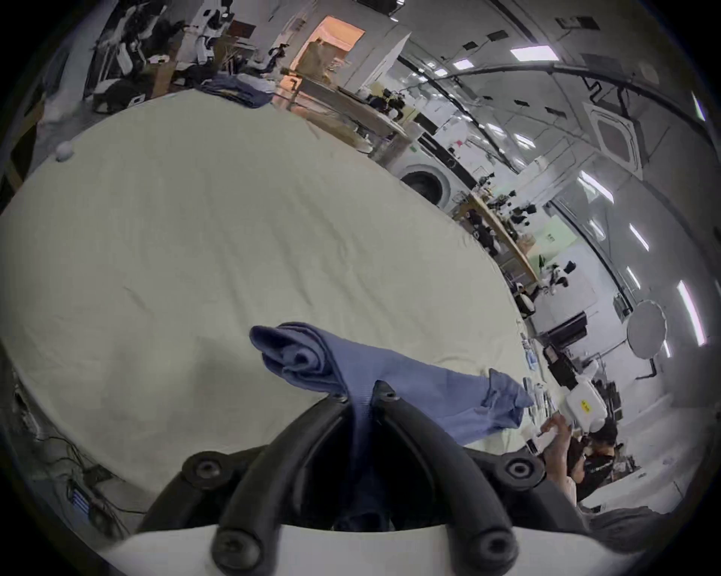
Input: The spot at (204, 448) is how far from the camera? No need to be exact. Reply in plain English.
Output: 121 millimeters, roughly.
Input: Length of the straight line joining the spot at (204, 448) and the spot at (326, 424)? No need to be exact. Reply in plain English.
Output: approx 163 millimeters
Input: Are the camera and the spot at (237, 419) separated by more than 400 millimeters?
Output: Nope
